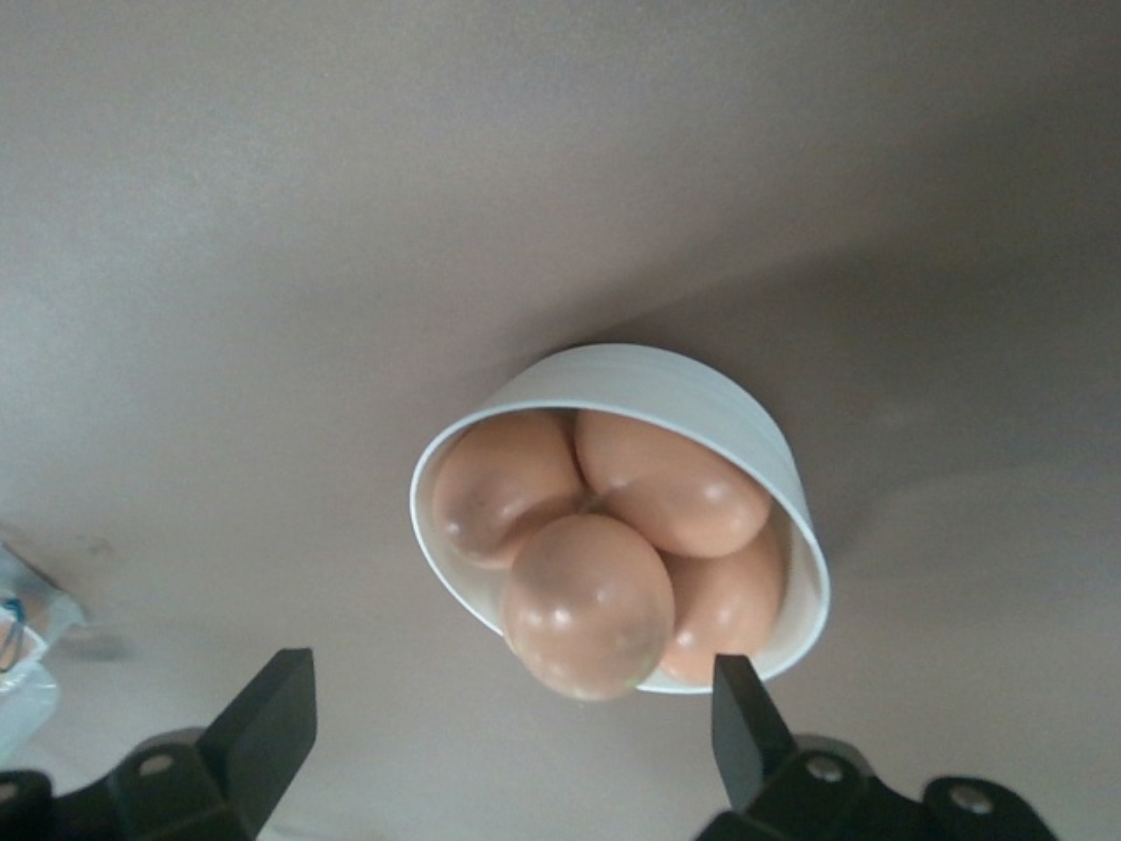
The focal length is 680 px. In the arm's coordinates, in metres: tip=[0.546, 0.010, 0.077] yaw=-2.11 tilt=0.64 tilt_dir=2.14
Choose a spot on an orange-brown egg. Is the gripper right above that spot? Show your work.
Orange-brown egg: at (508, 477)
Where the gripper would land: (531, 642)
Gap right in the image ≈ -0.017 m
Gap up in the image ≈ 0.024 m
Image right, in the arm's axes = (cos(yaw), sin(yaw)) = (cos(-2.11), sin(-2.11)) = (-0.513, -0.858)
Image up, in the arm's axes = (-sin(yaw), cos(yaw)) = (0.858, -0.513)
Move = gap right × image right + gap up × image up = -0.017 × (-0.513, -0.858) + 0.024 × (0.858, -0.513) = (0.029, 0.002) m
Target = tip + move = (0.546, 0.010) + (0.029, 0.002) = (0.575, 0.012) m
Distance to move = √(0.029² + 0.002²) = 0.029 m
Lined up (within 0.02 m)? 0.029 ≥ 0.02, so no
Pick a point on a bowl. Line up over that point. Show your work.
Bowl: at (655, 386)
Where the gripper would land: (531, 642)
Gap right in the image ≈ 0.019 m
Gap up in the image ≈ 0.052 m
Image right, in the arm's axes = (cos(yaw), sin(yaw)) = (cos(-2.11), sin(-2.11)) = (-0.513, -0.858)
Image up, in the arm's axes = (-sin(yaw), cos(yaw)) = (0.858, -0.513)
Move = gap right × image right + gap up × image up = 0.019 × (-0.513, -0.858) + 0.052 × (0.858, -0.513) = (0.035, -0.043) m
Target = tip + move = (0.546, 0.010) + (0.035, -0.043) = (0.581, -0.033) m
Distance to move = √(0.035² + (-0.043)²) = 0.055 m
Lined up already (within 0.02 m)? 0.055 ≥ 0.02, so no
